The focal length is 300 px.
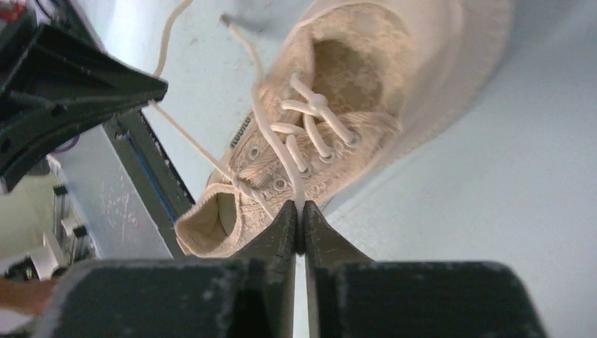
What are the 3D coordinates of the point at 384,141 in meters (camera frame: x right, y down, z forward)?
(0.042, -0.014, 0.151)

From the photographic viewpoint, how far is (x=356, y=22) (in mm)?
138

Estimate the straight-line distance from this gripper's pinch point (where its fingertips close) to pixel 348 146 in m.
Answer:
0.040

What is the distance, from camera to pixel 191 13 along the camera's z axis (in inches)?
11.18

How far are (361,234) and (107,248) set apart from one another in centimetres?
65.9

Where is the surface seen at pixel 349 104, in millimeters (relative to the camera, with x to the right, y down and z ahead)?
(26, -34, 161)

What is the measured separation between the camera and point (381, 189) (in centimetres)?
20.7

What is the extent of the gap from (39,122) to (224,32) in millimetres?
156

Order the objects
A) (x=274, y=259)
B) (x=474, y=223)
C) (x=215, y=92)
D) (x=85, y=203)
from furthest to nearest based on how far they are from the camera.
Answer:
(x=85, y=203) → (x=215, y=92) → (x=474, y=223) → (x=274, y=259)

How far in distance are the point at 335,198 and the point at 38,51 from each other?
0.212 meters

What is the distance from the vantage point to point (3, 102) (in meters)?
0.153

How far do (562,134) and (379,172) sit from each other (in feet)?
0.317

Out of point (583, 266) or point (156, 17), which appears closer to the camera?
point (583, 266)

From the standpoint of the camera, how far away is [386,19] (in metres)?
0.129

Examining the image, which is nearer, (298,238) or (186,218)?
(298,238)

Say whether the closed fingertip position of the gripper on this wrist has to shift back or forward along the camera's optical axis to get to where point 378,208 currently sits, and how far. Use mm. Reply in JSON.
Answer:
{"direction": "forward", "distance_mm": 63}

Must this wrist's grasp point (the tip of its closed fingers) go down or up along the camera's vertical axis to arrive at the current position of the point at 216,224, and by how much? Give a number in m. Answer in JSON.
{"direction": "down", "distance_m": 0.025}

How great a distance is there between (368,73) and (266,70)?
11.8 centimetres

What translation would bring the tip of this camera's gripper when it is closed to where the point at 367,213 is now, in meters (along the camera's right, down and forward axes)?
(0.049, 0.014, 0.070)

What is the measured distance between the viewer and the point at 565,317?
158mm

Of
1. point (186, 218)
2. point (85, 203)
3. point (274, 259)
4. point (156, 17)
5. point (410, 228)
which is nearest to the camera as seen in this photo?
point (274, 259)

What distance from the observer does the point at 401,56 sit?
0.132 meters

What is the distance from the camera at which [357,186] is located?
219 mm

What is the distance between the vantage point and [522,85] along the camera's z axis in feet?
0.474

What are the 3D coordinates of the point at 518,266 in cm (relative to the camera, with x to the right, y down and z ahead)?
(12.0, 5.4, 16.6)

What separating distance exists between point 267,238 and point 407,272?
67mm
